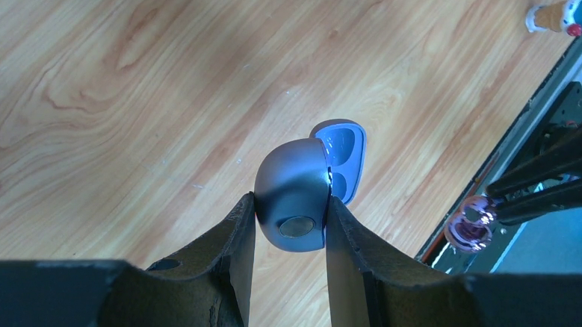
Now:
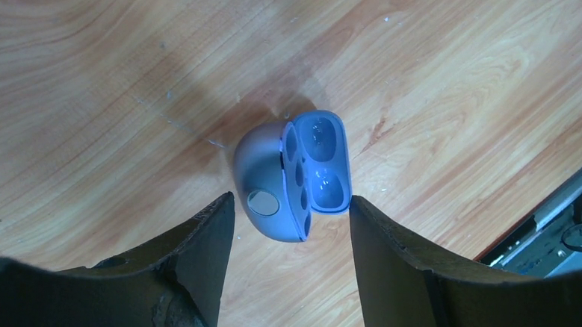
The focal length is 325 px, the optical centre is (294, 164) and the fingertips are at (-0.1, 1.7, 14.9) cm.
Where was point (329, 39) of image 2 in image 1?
[254, 111]
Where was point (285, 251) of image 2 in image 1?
[261, 255]
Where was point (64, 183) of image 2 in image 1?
[109, 225]
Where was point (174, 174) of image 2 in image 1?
[174, 209]
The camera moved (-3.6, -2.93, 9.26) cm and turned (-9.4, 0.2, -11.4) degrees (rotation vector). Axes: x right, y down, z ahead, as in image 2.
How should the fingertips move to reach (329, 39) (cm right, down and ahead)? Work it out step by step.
Match in image 1: (254, 111)
Lens distortion: small
Without the rotation = (254, 111) rotated by (9.4, -0.2, 11.4) degrees = (268, 47)
Shift in x = 268 − 329 = -61 px
Pixels from centre = 268 − 294 = -26 px
Depth = (focal length × move right − pixels from centre × move ahead) / shift = (325 × (-3.6) − (-26) × 9.26) / (-61) = (-1170 − (-240.76)) / (-61) = -929.24 / (-61) = 15.2 cm
Right of the camera = (x − centre x) × depth / focal length = (329 − 294) × 15.2 / 325 = 1.6 cm
Down from the camera = (y − centre y) × depth / focal length = (39 − 164) × 15.2 / 325 = -5.8 cm
From the fingertips = (right, down, depth) − fingertips = (1.6, -5.8, 15.2) − (-0.1, 1.7, 14.9) = (1.7, -7.5, 0.3) cm
Is that point where the fingertips would close? no
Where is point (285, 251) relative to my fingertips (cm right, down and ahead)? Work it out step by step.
Match in image 1: (261, 255)
Lens distortion: small
Without the rotation = (261, 255) rotated by (9.4, -0.2, 11.4) degrees = (249, 192)
Shift in y = 192 − 251 = -59 px
Pixels from centre = 192 − 164 = 28 px
Depth = (focal length × move down − pixels from centre × move ahead) / shift = (325 × (-2.93) − 28 × 9.26) / (-59) = (-952.25 − 259.28) / (-59) = -1211.53 / (-59) = 20.5 cm
Right of the camera = (x − centre x) × depth / focal length = (285 − 294) × 20.5 / 325 = -0.6 cm
Down from the camera = (y − centre y) × depth / focal length = (251 − 164) × 20.5 / 325 = 5.5 cm
From the fingertips = (right, down, depth) − fingertips = (-0.6, 5.5, 20.5) − (-0.1, 1.7, 14.9) = (-0.5, 3.8, 5.6) cm
Is that point where the fingertips would close? no
